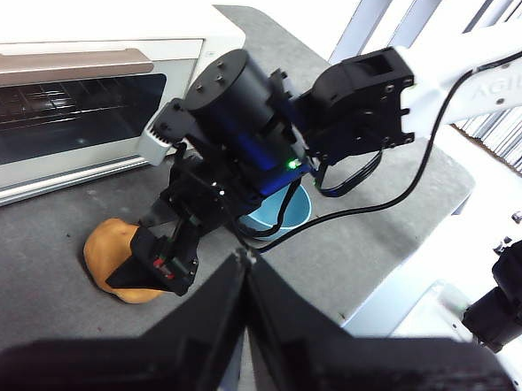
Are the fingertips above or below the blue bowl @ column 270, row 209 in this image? below
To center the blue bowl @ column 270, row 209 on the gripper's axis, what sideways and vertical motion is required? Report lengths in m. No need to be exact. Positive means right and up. (0.03, -0.17)
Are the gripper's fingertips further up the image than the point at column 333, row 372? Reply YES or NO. YES
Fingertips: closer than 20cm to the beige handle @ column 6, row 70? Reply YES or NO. NO
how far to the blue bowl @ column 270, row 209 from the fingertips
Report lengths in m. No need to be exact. 0.44
